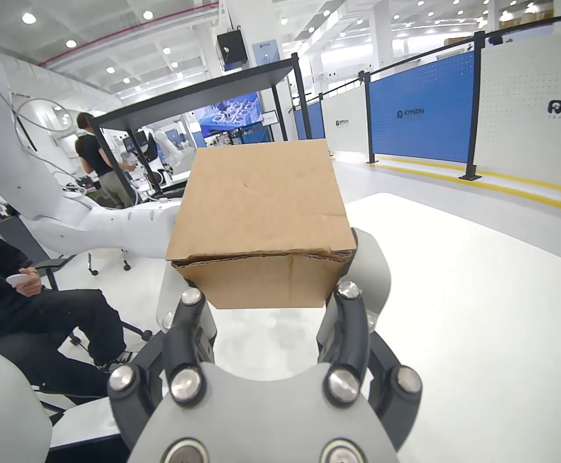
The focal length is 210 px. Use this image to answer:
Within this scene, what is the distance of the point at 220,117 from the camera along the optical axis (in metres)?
3.50

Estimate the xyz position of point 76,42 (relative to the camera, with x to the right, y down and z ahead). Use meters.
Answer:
(-4.599, -4.538, 4.494)

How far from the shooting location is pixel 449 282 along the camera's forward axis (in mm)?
324

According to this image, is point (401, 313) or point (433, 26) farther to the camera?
point (433, 26)

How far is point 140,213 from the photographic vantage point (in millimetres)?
404

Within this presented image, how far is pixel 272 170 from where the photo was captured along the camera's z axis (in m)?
0.10

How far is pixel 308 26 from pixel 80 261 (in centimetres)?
673.2

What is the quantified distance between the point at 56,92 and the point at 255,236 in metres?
7.39

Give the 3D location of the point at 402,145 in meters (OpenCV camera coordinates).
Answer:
(1.568, -1.014, 2.406)

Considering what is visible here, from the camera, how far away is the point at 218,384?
5.9 centimetres

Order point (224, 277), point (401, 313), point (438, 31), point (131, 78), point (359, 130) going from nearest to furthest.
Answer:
point (224, 277) < point (401, 313) < point (359, 130) < point (438, 31) < point (131, 78)

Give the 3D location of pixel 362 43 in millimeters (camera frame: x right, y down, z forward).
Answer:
(2270, -4586, 4777)

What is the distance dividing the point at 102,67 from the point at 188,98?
690.8cm

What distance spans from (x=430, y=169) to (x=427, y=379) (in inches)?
106.51

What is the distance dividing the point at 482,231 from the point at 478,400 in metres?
0.34

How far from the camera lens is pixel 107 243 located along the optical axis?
444 millimetres

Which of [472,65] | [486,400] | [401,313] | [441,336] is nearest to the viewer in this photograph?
[486,400]

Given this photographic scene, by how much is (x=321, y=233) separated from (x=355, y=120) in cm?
356.0

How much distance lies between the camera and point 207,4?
4.60 metres

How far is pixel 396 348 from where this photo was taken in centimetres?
26.5

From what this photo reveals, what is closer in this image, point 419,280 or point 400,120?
point 419,280

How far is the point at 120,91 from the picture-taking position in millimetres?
5472

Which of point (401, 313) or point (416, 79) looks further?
point (416, 79)
